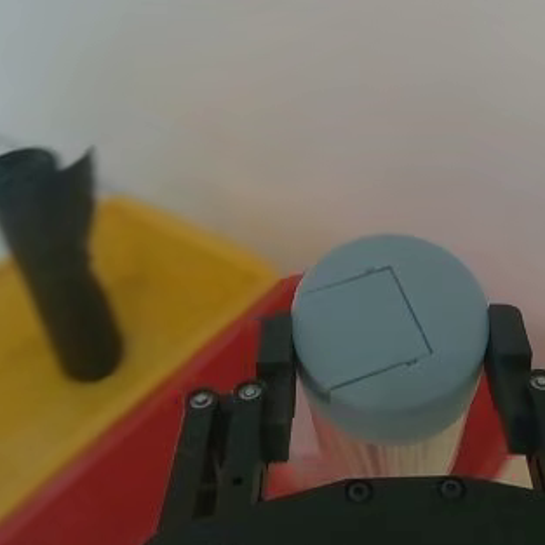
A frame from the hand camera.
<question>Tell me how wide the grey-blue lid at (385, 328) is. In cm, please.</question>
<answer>4.5 centimeters</answer>
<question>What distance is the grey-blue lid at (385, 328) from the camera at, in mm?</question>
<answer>161 millimeters</answer>
